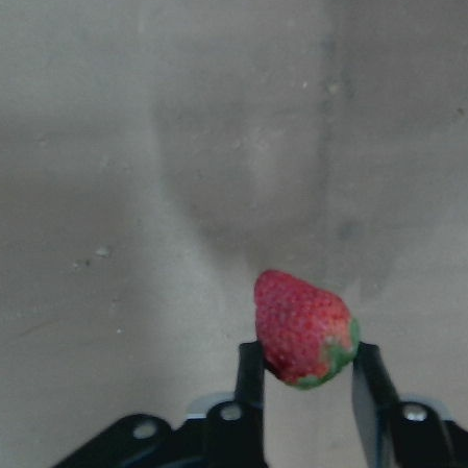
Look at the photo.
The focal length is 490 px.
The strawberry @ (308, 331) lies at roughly 14 cm from the camera.
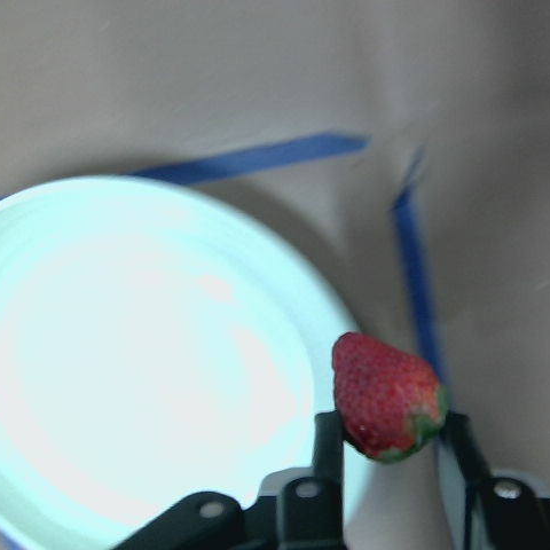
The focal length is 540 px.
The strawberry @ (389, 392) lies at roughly 14 cm from the camera.
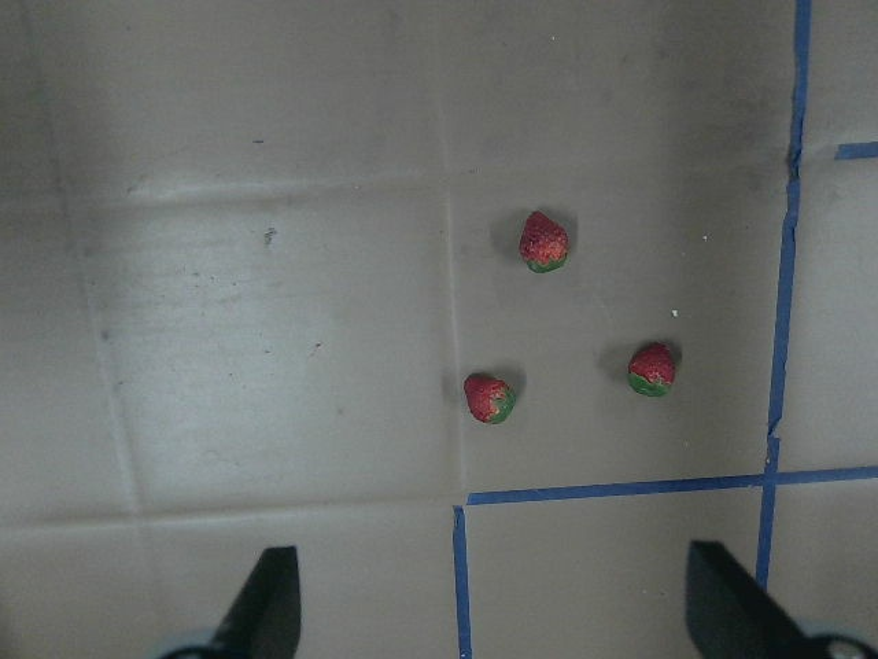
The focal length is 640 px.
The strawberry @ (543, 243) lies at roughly 40 cm from the camera.
